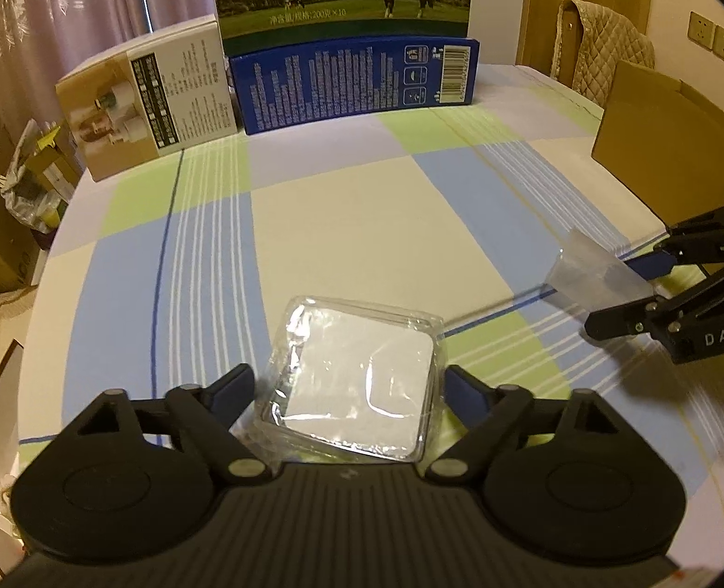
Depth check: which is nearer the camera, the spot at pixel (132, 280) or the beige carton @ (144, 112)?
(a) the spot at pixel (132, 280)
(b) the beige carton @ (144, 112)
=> a
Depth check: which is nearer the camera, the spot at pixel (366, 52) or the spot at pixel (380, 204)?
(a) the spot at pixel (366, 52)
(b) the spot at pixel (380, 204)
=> b
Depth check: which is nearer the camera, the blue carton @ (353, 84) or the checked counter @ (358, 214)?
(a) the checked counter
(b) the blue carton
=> a
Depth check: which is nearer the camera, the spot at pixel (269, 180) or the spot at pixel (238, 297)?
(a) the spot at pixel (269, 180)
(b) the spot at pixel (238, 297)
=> b
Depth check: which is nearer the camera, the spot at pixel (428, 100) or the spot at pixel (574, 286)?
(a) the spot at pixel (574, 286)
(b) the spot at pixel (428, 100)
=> a
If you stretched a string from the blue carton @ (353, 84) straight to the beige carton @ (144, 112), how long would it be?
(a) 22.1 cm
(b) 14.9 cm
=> a
